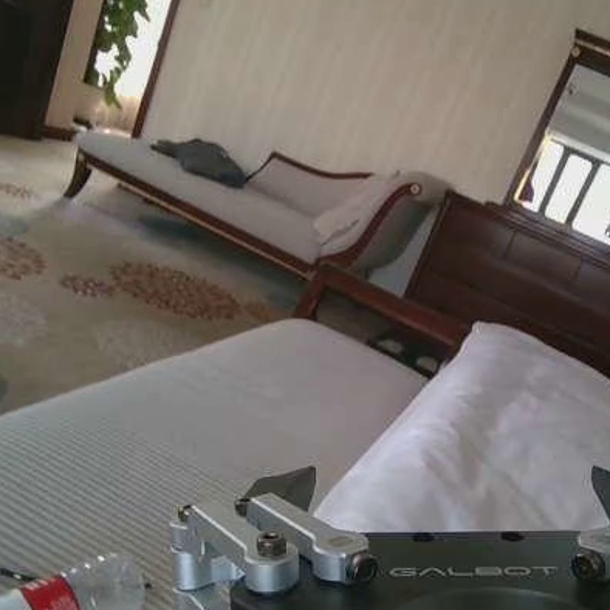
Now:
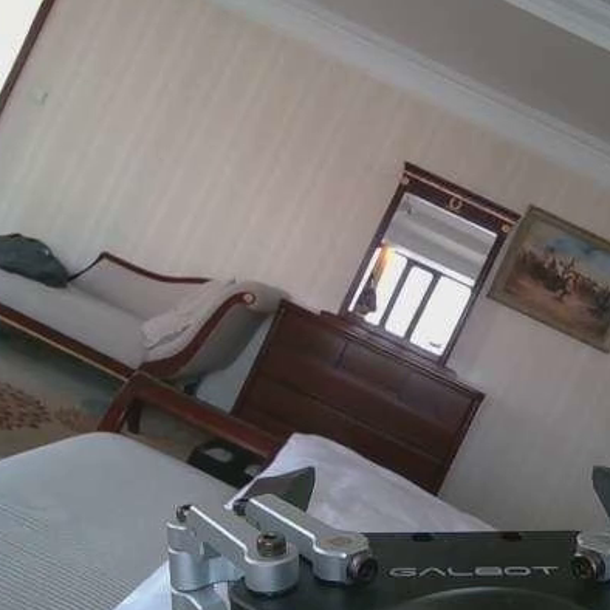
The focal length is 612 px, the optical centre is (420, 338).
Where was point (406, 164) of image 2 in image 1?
[577, 32]
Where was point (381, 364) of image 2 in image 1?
[551, 255]
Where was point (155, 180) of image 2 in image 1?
[316, 74]
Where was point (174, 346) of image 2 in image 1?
[345, 240]
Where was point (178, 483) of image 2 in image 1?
[372, 368]
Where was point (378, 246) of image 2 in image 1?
[546, 127]
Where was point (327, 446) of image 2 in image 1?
[513, 335]
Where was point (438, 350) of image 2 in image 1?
out of view
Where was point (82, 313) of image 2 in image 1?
[261, 212]
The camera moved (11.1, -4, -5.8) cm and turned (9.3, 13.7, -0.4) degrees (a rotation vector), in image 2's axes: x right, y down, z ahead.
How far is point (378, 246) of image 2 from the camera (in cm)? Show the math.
Same point in image 1: (546, 127)
Lens distortion: small
Corrected for the turn = (546, 127) rotated by (-9.3, -13.7, 0.4) degrees = (397, 237)
Shift in x = 397 - 378 = 19 px
Pixels from centre = 397 - 420 = -23 px
Depth = (focal length * move right - pixels from centre * move ahead) / shift = (612 * 11.1 - (-23) * (-5.8)) / 19 = (6793.2 - 133.4) / 19 = 6659.8 / 19 = 350.5 cm
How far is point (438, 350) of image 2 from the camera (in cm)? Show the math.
Same point in image 1: out of view, so can't triangulate
Depth by eye ≈ 353.0 cm
